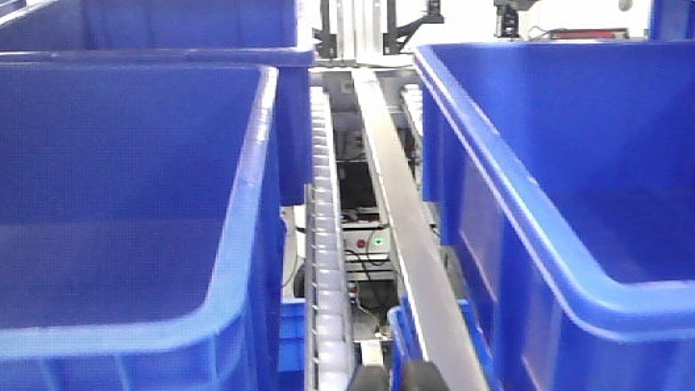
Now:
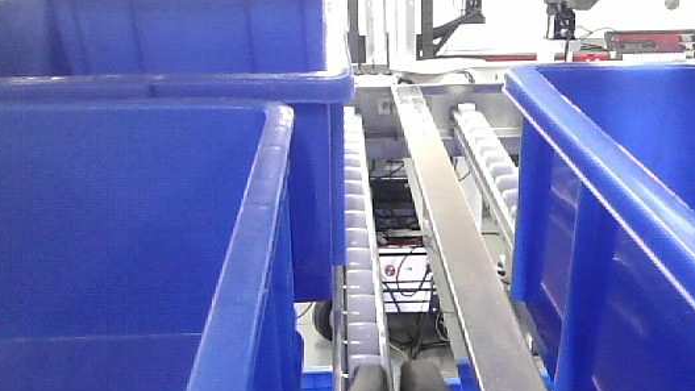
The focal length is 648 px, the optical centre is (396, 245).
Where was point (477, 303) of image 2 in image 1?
[397, 197]
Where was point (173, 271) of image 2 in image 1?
[198, 177]
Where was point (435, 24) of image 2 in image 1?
[398, 23]
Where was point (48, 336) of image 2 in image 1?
[114, 222]
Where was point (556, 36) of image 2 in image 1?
[503, 34]
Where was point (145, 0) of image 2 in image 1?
[157, 0]
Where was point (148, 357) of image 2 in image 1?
[183, 233]
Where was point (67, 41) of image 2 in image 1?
[95, 32]
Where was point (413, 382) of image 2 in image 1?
on the gripper
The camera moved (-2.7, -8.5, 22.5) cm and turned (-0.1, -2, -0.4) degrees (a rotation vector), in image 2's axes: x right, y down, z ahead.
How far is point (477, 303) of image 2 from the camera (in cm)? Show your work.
Same point in image 1: (397, 197)
Lens distortion: small
Corrected for the turn = (397, 197) rotated by (0.1, 2, 0.4) degrees = (420, 196)
Parallax in y = 196 − 303 = -107 px
Pixels from centre = 196 − 245 = -49 px
Depth = (focal length × move down − pixels from centre × move ahead) / parallax = (648 × (-8.5) − (-49) × 22.5) / (-107) = (-5508 − (-1102.5)) / (-107) = -4405.5 / (-107) = 41.2 cm
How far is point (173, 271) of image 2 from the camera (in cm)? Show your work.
Same point in image 1: (198, 177)
Lens distortion: small
Corrected for the turn = (198, 177) rotated by (0.1, 2, 0.4) degrees = (223, 175)
Parallax in y = 175 − 271 = -96 px
Pixels from centre = 175 − 245 = -70 px
Depth = (focal length × move down − pixels from centre × move ahead) / parallax = (648 × (-8.5) − (-70) × 22.5) / (-96) = (-5508 − (-1575)) / (-96) = -3933 / (-96) = 41.0 cm
